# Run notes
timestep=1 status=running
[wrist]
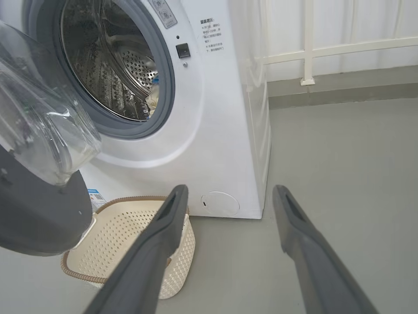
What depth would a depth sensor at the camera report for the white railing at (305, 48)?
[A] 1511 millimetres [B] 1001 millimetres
B
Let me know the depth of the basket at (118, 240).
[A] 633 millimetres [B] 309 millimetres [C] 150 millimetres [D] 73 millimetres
A
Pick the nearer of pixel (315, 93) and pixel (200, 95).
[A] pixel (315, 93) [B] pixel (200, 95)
B
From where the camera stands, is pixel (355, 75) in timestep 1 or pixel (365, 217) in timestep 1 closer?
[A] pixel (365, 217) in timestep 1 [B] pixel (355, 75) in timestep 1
A
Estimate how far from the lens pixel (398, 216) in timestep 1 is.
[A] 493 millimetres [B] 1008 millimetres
A
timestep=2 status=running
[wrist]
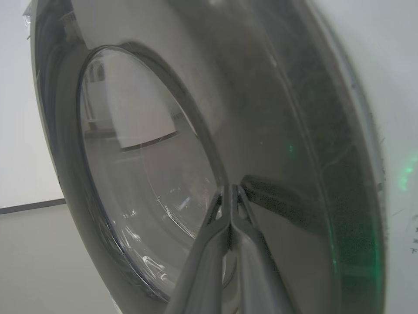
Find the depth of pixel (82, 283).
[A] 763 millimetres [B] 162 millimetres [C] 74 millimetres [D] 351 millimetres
A
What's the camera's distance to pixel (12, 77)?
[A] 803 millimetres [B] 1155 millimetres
B
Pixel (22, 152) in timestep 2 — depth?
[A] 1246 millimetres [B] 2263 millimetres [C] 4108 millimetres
A
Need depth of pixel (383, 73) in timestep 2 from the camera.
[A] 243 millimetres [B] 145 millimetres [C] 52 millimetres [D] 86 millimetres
D
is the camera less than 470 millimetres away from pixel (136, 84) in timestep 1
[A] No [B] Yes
A
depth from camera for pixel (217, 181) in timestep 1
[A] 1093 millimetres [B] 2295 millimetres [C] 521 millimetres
C
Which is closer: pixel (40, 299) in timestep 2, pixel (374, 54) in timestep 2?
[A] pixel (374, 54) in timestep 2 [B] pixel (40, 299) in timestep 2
A
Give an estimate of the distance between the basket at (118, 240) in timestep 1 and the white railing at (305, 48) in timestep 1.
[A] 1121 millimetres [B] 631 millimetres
A
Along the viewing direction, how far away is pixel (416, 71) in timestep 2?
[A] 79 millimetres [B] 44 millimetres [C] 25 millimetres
A
